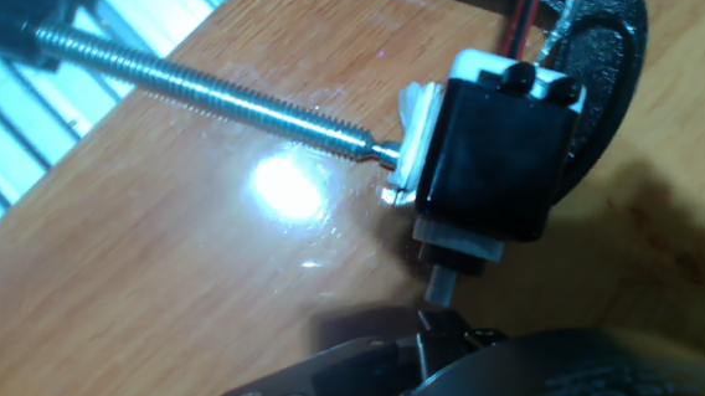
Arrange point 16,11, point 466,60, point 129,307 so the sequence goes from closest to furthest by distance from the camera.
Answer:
point 466,60
point 16,11
point 129,307

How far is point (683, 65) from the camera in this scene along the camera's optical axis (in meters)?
0.273

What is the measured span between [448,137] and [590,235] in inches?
4.91

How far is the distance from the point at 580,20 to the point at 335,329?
17.9 cm

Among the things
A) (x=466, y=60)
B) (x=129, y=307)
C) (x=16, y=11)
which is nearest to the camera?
(x=466, y=60)

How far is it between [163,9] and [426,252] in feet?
0.563

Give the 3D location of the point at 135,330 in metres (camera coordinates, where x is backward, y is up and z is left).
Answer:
(-0.263, -0.062, 0.102)

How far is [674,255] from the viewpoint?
27.1 cm

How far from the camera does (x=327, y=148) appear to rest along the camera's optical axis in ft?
0.811

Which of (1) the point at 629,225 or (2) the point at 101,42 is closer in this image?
(2) the point at 101,42

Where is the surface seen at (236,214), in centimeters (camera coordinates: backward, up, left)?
(-26.6, -0.8, 5.5)

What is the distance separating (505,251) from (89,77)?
8.45 inches

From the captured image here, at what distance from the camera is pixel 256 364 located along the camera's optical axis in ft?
0.869

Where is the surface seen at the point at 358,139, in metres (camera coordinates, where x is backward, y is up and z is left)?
(-0.242, 0.025, -0.002)

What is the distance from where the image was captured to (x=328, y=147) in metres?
0.246

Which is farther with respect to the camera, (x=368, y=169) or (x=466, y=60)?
(x=368, y=169)

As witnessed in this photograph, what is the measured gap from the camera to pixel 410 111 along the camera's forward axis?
0.771 feet

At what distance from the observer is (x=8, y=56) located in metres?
0.245

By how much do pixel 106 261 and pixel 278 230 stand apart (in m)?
0.082

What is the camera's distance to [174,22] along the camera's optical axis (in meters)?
0.266

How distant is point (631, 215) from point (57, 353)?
10.96 inches

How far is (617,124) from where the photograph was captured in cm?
25.3
